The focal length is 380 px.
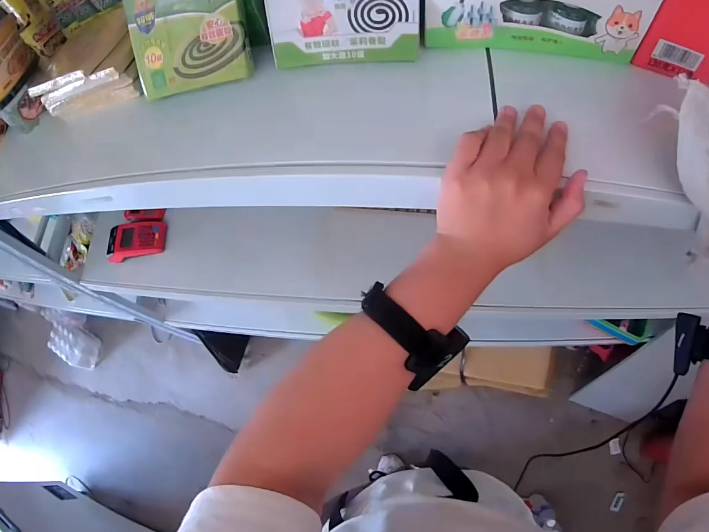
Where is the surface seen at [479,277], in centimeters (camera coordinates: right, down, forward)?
(9.4, 0.8, 28.0)

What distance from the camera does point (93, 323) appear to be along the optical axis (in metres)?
1.699

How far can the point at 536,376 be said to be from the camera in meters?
1.262

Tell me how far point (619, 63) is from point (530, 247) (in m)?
0.255

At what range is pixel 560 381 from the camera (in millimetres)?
1314

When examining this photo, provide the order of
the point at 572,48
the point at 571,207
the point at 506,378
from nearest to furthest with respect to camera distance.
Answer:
1. the point at 571,207
2. the point at 572,48
3. the point at 506,378

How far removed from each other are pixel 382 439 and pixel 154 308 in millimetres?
980

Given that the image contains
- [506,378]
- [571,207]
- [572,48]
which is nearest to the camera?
[571,207]

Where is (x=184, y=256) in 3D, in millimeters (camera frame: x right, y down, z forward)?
(-381, -21, 797)

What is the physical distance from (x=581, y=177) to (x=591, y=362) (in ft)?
4.255

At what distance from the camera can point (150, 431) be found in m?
1.513

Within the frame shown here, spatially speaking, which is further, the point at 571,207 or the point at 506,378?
the point at 506,378

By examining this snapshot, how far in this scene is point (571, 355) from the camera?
130.7 centimetres

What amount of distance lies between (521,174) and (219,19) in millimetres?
307

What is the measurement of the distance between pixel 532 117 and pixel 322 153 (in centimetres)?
19.9

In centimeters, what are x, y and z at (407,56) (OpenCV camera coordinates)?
(4.4, -19.7, 31.9)

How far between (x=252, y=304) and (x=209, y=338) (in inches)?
20.15

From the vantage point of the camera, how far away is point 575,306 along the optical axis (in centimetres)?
84.9

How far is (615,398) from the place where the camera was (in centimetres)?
123.3

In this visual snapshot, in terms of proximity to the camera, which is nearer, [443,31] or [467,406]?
[443,31]

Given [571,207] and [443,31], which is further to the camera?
[443,31]

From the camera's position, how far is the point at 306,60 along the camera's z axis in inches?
13.08

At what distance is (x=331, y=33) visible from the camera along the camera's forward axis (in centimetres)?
30.9
